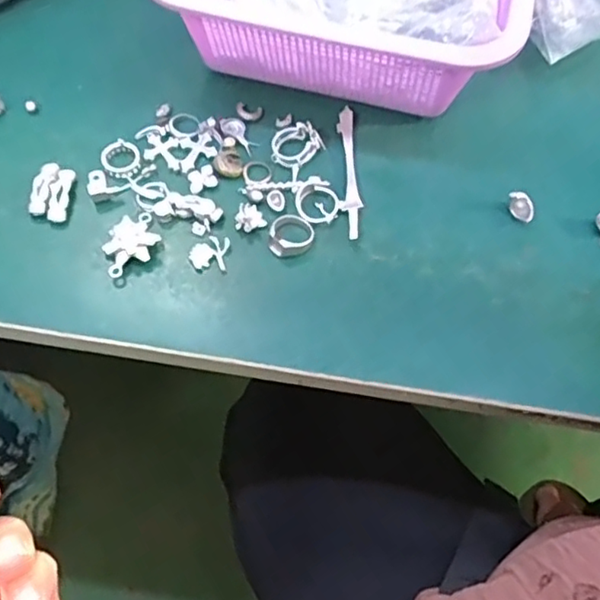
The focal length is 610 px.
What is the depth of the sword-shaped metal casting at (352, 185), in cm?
37.4
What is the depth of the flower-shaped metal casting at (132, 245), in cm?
34.6
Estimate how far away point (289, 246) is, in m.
0.347
